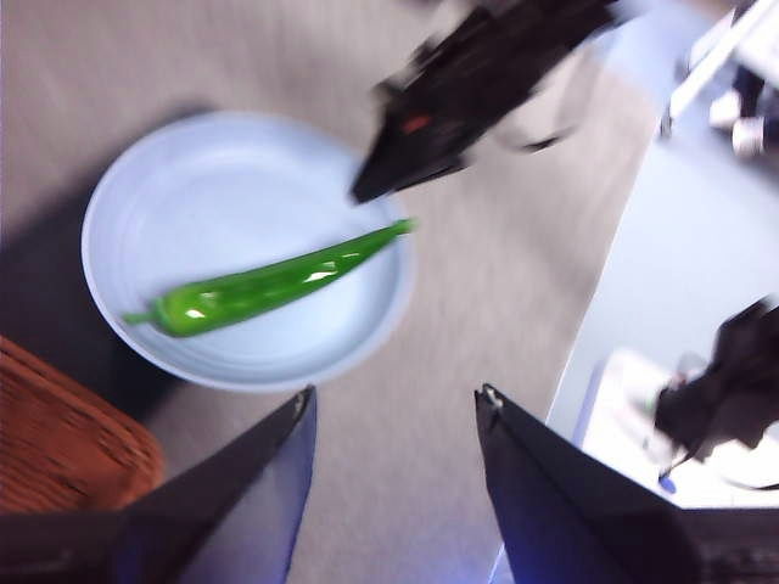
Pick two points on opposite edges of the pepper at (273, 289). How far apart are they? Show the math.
Real size ≈ 3.2 cm
Opposite edges: (266, 265), (278, 306)
Size in the image = √((278 − 266)² + (306 − 265)²) = 43 px
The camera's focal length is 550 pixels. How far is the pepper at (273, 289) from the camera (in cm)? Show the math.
Depth = focal length × real size ÷ size in the image = 550 × 3.2 ÷ 43 = 40.9 cm
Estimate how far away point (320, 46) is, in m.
0.620
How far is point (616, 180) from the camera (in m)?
0.677
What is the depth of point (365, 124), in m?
0.585
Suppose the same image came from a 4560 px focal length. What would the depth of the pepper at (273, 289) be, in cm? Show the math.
Depth = focal length × real size ÷ size in the image = 4560 × 3.2 ÷ 43 = 339.3 cm
